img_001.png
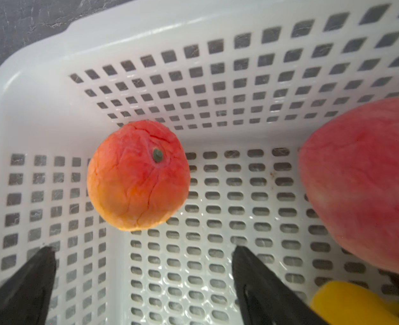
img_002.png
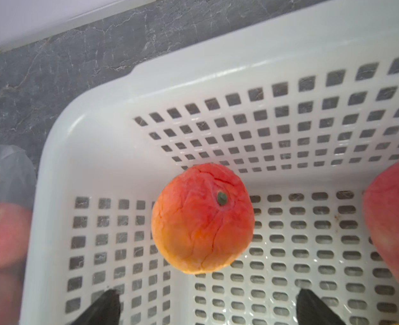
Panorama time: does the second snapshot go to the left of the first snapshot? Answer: yes
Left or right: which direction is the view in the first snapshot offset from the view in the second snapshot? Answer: right
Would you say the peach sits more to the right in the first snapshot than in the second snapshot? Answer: no
